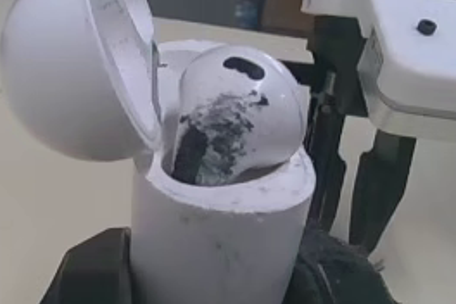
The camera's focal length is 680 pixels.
sensor-to-earbud at (240, 121) distance: 7 cm
